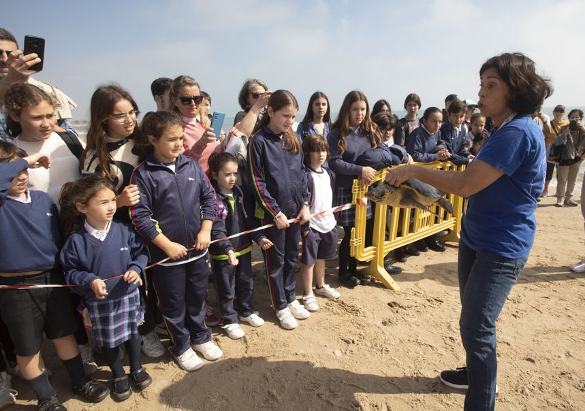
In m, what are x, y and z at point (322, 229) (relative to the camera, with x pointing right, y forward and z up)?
(0.33, 3.67, -0.26)

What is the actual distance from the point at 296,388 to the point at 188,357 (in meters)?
0.95

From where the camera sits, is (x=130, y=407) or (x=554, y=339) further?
(x=554, y=339)

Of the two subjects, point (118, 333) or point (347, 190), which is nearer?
point (118, 333)

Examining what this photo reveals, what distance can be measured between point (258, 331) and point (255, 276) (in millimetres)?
1329

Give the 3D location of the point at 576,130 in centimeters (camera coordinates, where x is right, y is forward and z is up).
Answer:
(679, 788, 178)

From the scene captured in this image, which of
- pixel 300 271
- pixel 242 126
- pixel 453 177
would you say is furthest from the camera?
pixel 300 271

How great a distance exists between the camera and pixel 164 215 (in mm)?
2682

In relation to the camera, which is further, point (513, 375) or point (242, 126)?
point (242, 126)

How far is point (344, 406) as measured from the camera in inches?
97.5

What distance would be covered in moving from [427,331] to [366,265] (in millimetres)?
1660

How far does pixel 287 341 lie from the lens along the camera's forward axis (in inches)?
128

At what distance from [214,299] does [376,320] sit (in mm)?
1875

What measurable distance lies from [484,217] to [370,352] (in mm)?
1687

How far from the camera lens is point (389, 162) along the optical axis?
420 cm

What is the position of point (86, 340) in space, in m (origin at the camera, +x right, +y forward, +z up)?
(-1.67, 2.89, -1.10)

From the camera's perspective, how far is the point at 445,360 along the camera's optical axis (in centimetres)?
290

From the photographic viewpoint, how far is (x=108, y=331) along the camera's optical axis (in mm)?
2481

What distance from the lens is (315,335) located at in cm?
332

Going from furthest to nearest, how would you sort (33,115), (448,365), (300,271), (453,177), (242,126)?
(300,271) > (242,126) > (448,365) > (33,115) > (453,177)

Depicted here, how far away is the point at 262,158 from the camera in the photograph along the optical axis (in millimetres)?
3172

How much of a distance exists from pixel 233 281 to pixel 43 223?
162 cm

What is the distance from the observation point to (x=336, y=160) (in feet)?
13.1
